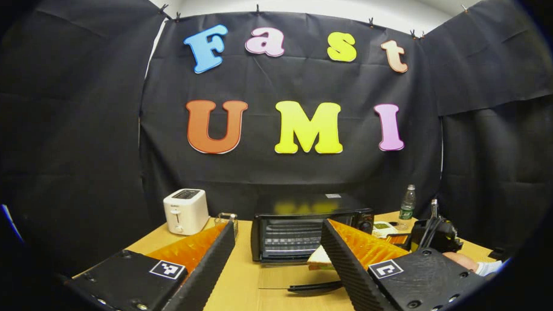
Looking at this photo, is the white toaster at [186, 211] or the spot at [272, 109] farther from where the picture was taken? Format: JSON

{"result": "spot at [272, 109]"}

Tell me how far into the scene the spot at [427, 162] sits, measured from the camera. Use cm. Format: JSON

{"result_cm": 89.6}

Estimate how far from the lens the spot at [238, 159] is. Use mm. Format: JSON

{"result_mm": 888}

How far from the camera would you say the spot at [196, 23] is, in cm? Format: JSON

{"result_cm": 80.5}

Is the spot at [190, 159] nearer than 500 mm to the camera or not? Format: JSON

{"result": false}

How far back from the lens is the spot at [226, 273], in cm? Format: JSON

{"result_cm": 41.1}

